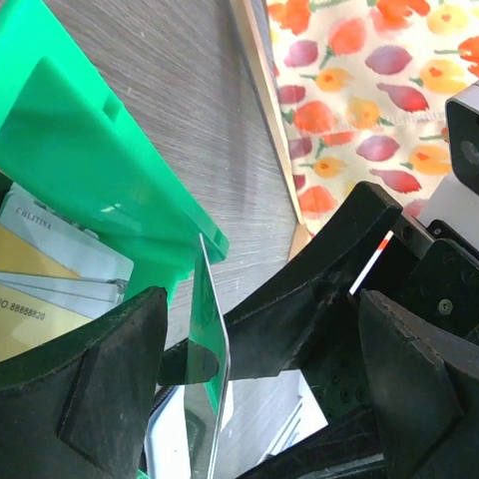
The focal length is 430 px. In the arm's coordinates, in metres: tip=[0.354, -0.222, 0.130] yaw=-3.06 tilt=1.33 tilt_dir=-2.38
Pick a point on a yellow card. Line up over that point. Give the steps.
Yellow card: pixel (17, 321)
Spot straight below the gripper: (261, 293)
Offset right in the picture ~ -0.019 m
Offset up in the picture ~ -0.014 m
Picture right, in the arm's axes = (cos(yaw), sin(yaw)) = (cos(-3.06), sin(-3.06)) = (-0.997, -0.082)
Picture up, in the arm's axes = (-sin(yaw), cos(yaw)) = (0.082, -0.997)
Move = offset right * picture right + offset up * picture up = -0.019 * (-0.997, -0.082) + (-0.014) * (0.082, -0.997) = (0.018, 0.016) m
New position = tip + move = (0.354, -0.222) + (0.018, 0.016) = (0.372, -0.206) m
Length of the move = sqrt(0.018**2 + 0.016**2) = 0.024 m
Lined up before the move (within 0.02 m)? 0.024 >= 0.02, so no
